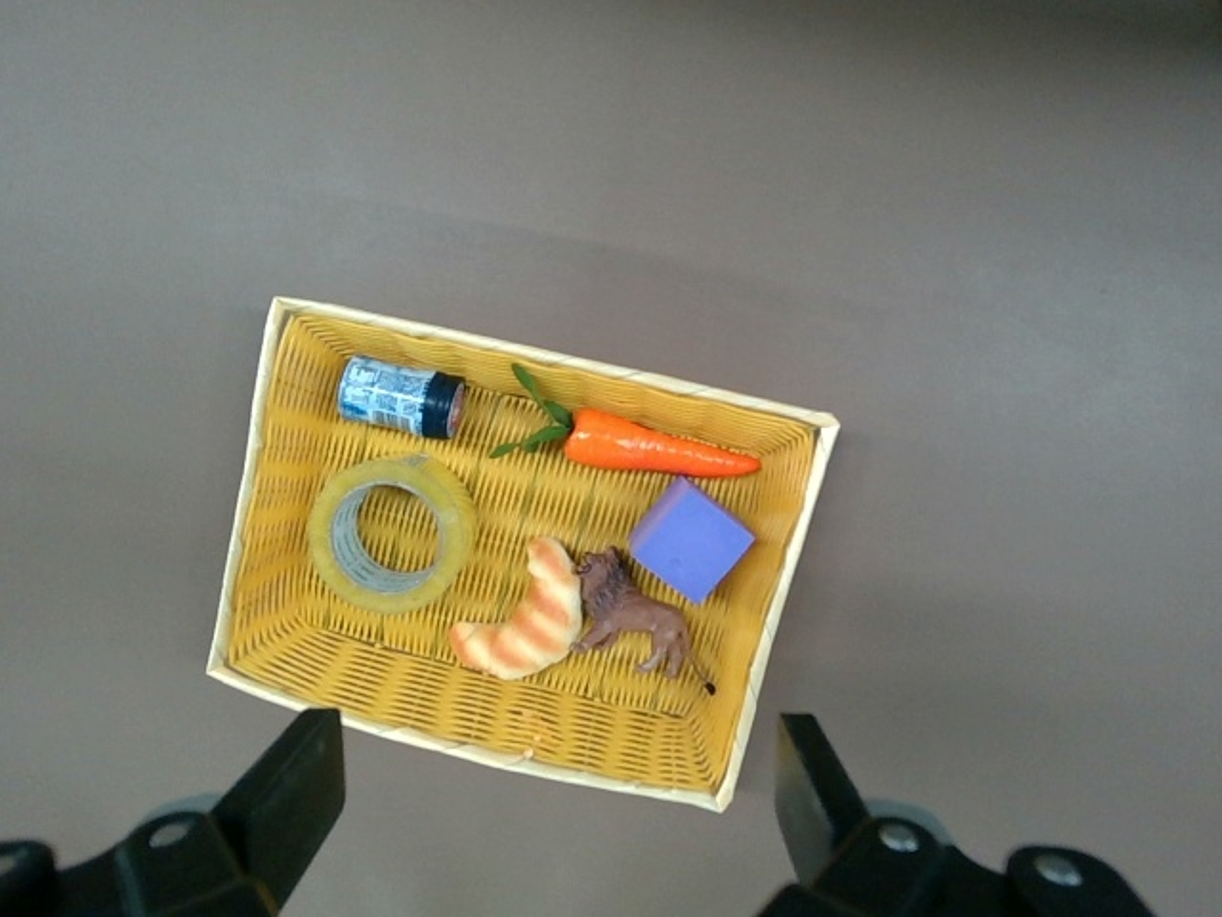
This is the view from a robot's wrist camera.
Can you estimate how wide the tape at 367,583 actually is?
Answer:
11.6 centimetres
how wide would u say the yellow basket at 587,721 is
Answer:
38.1 centimetres
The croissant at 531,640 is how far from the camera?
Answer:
53.9 centimetres
